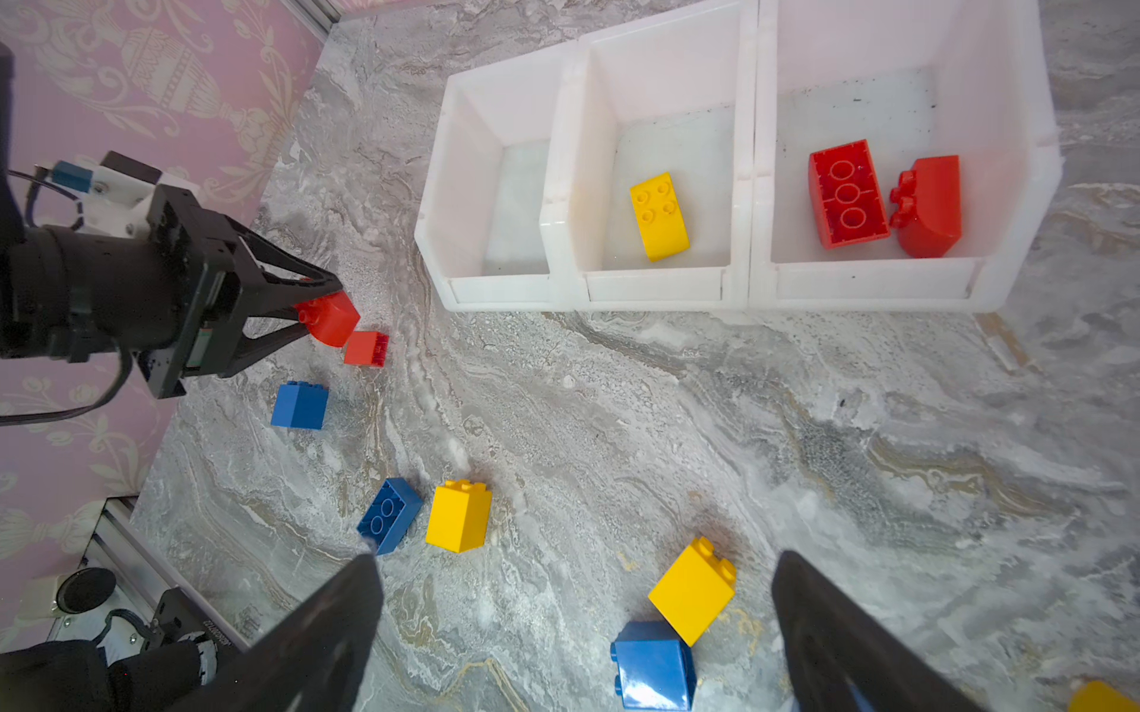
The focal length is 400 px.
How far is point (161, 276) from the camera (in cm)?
21.4
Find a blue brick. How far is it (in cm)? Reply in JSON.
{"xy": [303, 399], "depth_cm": 39.9}
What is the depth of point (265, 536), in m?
0.41
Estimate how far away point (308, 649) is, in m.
0.07
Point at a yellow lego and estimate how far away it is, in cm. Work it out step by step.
Pixel: (694, 589)
Edges: (668, 621), (722, 558)
Span in the image = √((722 − 668)² + (621 − 558)²) = 83 px
Real span ≈ 4.5 cm
Distance = focal length × real span / span in the image = 400 × 4.5 / 83 = 21.7 cm
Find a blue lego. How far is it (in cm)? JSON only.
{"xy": [386, 523], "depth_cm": 33.4}
